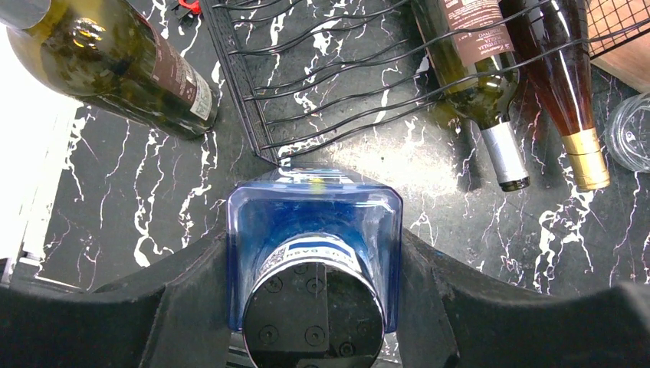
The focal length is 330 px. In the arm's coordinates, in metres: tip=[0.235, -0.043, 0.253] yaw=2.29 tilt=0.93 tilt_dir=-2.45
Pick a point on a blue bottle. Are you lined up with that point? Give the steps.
Blue bottle: at (314, 218)
Going straight down, the gripper lands at: (313, 226)
Offset right in the image ≈ 0.000 m
Offset up in the image ≈ 0.005 m
Image right, in the arm's axes = (cos(yaw), sin(yaw)) = (cos(2.29), sin(2.29)) = (-0.659, 0.752)
Image up, in the arm's axes = (-sin(yaw), cos(yaw)) = (-0.752, -0.659)
Move = offset right × image right + offset up × image up = 0.000 × (-0.659, 0.752) + 0.005 × (-0.752, -0.659) = (-0.004, -0.003) m
Target = tip + move = (0.235, -0.043) + (-0.004, -0.003) = (0.231, -0.046) m
Length of the move = √((-0.004)² + (-0.003)²) = 0.005 m
Lined up (within 0.02 m)? 0.005 < 0.02, so yes
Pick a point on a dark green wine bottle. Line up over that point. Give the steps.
Dark green wine bottle: at (466, 54)
Going straight down, the gripper lands at: (313, 226)
Offset right in the image ≈ 0.147 m
Offset up in the image ≈ 0.151 m
Image right, in the arm's axes = (cos(yaw), sin(yaw)) = (cos(2.29), sin(2.29)) = (-0.659, 0.752)
Image up, in the arm's axes = (-sin(yaw), cos(yaw)) = (-0.752, -0.659)
Move = offset right × image right + offset up × image up = 0.147 × (-0.659, 0.752) + 0.151 × (-0.752, -0.659) = (-0.210, 0.011) m
Target = tip + move = (0.235, -0.043) + (-0.210, 0.011) = (0.025, -0.032) m
Length of the move = √((-0.210)² + 0.011²) = 0.210 m
Already lined up (within 0.02 m)? 0.210 ≥ 0.02, so no
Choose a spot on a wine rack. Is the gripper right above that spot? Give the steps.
Wine rack: at (294, 44)
Going straight down, the gripper lands at: (313, 226)
Offset right in the image ≈ -0.018 m
Offset up in the image ≈ 0.194 m
Image right, in the arm's axes = (cos(yaw), sin(yaw)) = (cos(2.29), sin(2.29)) = (-0.659, 0.752)
Image up, in the arm's axes = (-sin(yaw), cos(yaw)) = (-0.752, -0.659)
Move = offset right × image right + offset up × image up = -0.018 × (-0.659, 0.752) + 0.194 × (-0.752, -0.659) = (-0.134, -0.141) m
Target = tip + move = (0.235, -0.043) + (-0.134, -0.141) = (0.101, -0.184) m
Length of the move = √((-0.134)² + (-0.141)²) = 0.195 m
Lined up (within 0.02 m)? 0.195 ≥ 0.02, so no
